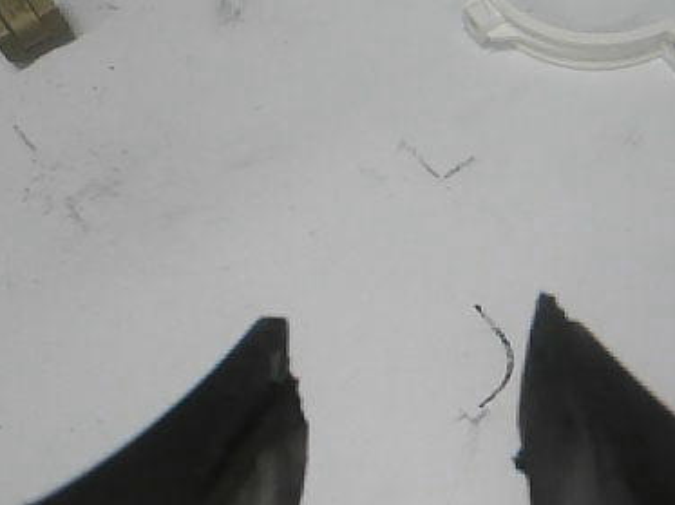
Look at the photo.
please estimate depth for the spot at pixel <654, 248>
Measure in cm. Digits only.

36.3

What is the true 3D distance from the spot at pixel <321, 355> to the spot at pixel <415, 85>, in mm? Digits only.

136

